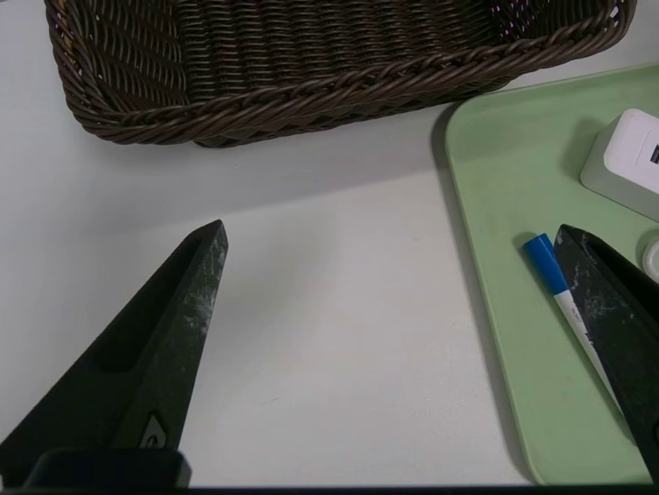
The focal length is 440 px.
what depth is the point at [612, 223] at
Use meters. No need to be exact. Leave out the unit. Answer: 0.29
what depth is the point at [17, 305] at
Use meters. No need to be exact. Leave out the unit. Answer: 0.31
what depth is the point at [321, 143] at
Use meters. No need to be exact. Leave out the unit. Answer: 0.32
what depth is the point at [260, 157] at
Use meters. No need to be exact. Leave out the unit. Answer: 0.32
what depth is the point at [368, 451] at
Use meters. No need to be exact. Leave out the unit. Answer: 0.27
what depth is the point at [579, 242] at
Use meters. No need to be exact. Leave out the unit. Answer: 0.11
